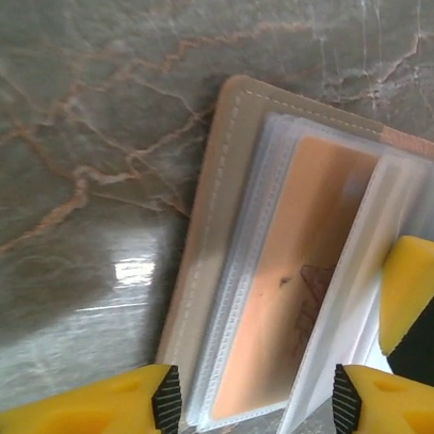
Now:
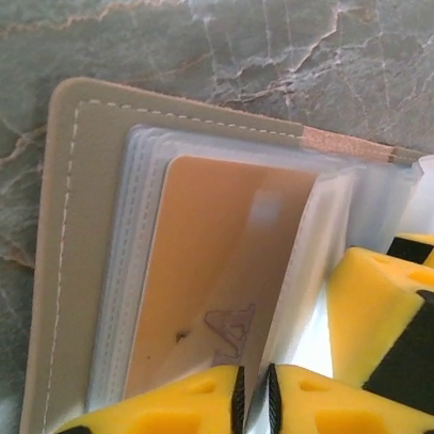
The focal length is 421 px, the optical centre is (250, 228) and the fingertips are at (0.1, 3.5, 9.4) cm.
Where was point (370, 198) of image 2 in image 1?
out of view
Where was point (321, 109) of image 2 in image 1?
[399, 114]
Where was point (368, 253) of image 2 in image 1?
[420, 240]
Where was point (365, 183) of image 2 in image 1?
[431, 178]
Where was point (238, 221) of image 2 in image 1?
[331, 192]
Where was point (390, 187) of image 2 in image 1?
out of view
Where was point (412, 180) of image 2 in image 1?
out of view
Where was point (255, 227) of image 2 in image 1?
[343, 199]
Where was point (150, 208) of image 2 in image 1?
[281, 174]
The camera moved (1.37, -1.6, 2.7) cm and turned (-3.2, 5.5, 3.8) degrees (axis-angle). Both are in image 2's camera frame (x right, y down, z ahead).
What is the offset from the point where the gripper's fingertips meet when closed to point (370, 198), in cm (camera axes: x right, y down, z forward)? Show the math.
Same point in image 1: out of view, so can't triangulate
Depth by eye ≈ 12.6 cm
Right of the camera = (x − centre x) × depth ÷ focal length = (370 − 250) × 12.6 ÷ 421 = 3.6 cm
Down from the camera = (y − centre y) × depth ÷ focal length = (198 − 228) × 12.6 ÷ 421 = -0.9 cm
From the fingertips = (right, down, depth) − fingertips = (3.6, -0.9, 12.6) − (0.1, 3.5, 9.4) = (3.5, -4.4, 3.2) cm
Would closing now pinch that exact spot? no
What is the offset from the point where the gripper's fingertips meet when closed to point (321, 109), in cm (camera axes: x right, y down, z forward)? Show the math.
Same point in image 1: (399, 114)
Lens distortion: small
With the camera's turn undone = (399, 114) rotated by (3.2, -5.5, -3.8) degrees = (349, 84)
Shift in x = 349 − 321 = 28 px
Pixels from centre = 349 − 250 = 99 px
Depth = (focal length × move right − pixels from centre × move ahead) ÷ shift = (421 × 1.37 − 99 × 2.7) ÷ 28 = (576.77 − 267.3) ÷ 28 = 309.47 ÷ 28 = 11.1 cm
Right of the camera = (x − centre x) × depth ÷ focal length = (321 − 250) × 11.1 ÷ 421 = 1.9 cm
Down from the camera = (y − centre y) × depth ÷ focal length = (109 − 228) × 11.1 ÷ 421 = -3.1 cm
From the fingertips = (right, down, depth) − fingertips = (1.9, -3.1, 11.1) − (0.1, 3.5, 9.4) = (1.8, -6.6, 1.7) cm
Would closing now pinch that exact spot? no
